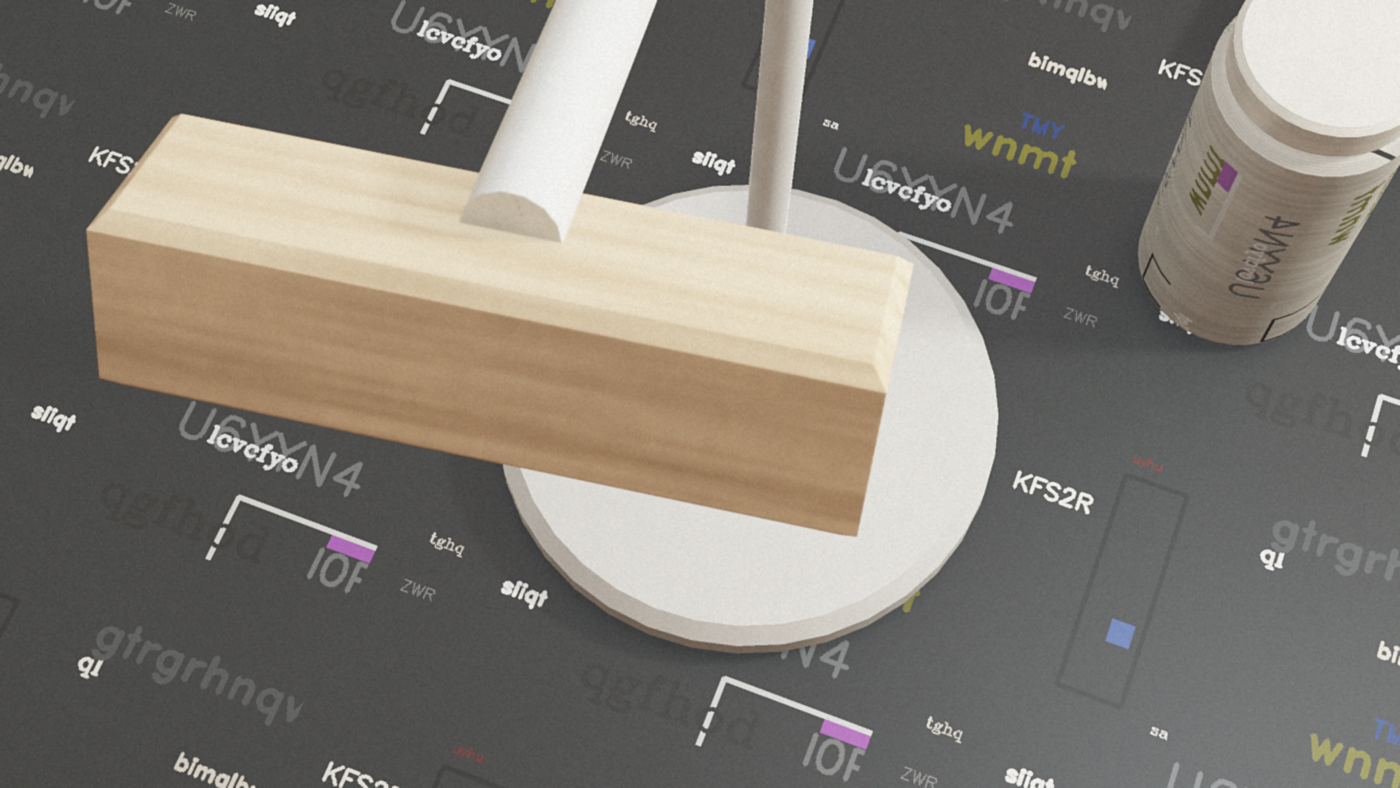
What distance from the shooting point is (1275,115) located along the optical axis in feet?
1.993

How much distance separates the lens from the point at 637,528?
2.246 feet

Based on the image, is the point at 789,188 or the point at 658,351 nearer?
the point at 658,351

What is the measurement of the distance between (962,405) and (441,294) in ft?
1.576

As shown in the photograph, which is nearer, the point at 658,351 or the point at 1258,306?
the point at 658,351

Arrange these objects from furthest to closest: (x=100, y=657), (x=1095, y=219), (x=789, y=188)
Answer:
(x=1095, y=219), (x=100, y=657), (x=789, y=188)

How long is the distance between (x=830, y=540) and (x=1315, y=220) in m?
0.177

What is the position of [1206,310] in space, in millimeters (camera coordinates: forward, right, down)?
(708, 166, -27)

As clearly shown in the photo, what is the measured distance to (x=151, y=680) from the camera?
2.241ft

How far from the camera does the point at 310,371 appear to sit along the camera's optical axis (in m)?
0.245

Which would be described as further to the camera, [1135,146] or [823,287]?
[1135,146]

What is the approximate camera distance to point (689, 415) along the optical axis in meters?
0.238

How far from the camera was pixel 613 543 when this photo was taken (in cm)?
68.3

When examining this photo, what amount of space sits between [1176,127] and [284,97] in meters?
0.317

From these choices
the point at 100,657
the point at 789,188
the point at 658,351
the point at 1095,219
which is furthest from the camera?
the point at 1095,219

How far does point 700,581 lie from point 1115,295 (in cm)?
18.0

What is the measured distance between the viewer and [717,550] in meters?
0.682

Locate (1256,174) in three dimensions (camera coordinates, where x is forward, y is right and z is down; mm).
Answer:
(630, 162, -64)

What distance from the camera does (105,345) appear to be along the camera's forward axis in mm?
249

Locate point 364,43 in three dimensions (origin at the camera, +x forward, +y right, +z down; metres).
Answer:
(0.778, -0.121, -0.126)

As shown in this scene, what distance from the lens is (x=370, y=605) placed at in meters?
0.693

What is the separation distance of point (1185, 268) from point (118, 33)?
38.6 cm

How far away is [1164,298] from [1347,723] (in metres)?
0.150
